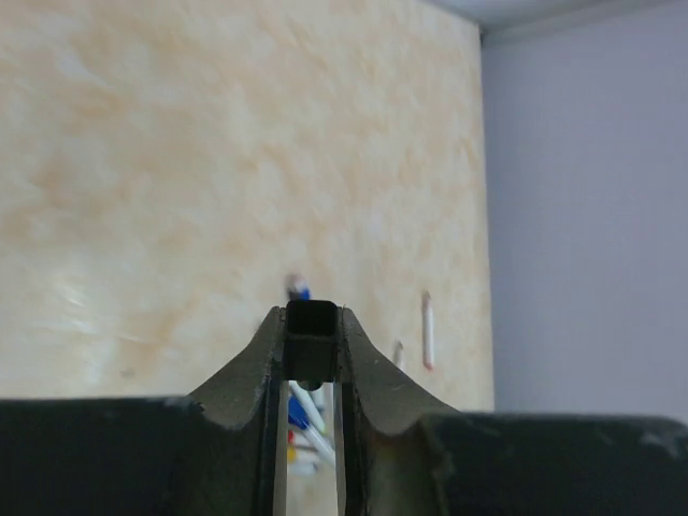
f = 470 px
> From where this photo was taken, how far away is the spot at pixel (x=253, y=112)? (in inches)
The camera is 12.2 in from the spot at pixel (x=253, y=112).
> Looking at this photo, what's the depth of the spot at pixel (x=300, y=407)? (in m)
The spot at pixel (x=300, y=407) sits about 0.343 m away.
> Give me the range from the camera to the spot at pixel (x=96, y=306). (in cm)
Depth: 22.9 cm.
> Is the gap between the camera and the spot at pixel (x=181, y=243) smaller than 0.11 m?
no
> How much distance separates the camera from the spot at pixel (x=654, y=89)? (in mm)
Depth: 591 mm.
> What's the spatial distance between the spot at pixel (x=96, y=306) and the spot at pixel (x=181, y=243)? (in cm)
About 6.0 cm apart.
